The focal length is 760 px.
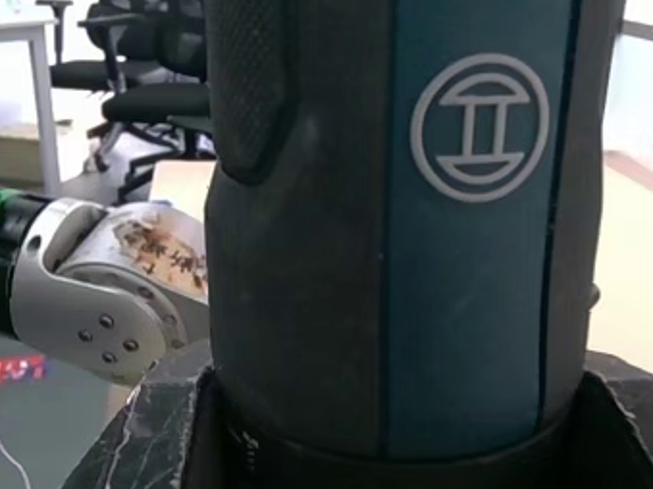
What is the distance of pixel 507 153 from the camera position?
61 mm

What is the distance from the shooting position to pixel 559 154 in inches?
2.46

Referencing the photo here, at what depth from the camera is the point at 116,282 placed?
25.3 centimetres

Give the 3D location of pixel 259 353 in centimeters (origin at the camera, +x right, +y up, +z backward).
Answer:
(-0.6, -1.0, -6.9)

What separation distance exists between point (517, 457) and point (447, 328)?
0.02 metres

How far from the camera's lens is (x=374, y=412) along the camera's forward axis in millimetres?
65

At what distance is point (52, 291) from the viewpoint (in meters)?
0.25

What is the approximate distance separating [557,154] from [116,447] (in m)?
0.05

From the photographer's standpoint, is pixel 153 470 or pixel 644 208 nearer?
pixel 153 470

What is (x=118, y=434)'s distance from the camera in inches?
2.76

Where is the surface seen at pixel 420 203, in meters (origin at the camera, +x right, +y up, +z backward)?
(0.008, 0.003, -0.060)

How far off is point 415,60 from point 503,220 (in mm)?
15

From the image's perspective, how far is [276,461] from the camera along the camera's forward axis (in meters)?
0.07

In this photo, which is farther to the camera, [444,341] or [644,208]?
[644,208]

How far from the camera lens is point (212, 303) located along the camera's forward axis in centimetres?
7.4

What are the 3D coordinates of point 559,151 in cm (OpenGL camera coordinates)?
(1.9, 0.8, -6.2)

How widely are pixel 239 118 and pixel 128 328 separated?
201 millimetres

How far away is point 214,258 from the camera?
7.1 cm

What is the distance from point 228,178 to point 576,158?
30 millimetres
